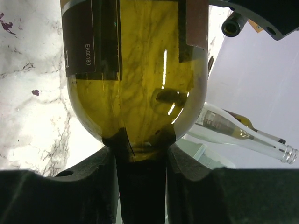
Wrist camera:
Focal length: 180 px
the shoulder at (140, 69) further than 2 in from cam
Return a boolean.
true

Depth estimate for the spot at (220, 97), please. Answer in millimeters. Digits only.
683

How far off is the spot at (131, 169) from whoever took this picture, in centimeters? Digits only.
10.5

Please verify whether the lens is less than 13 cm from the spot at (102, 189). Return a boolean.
true

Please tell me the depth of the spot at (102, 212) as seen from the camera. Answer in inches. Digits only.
3.2

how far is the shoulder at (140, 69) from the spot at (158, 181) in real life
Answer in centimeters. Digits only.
6.8

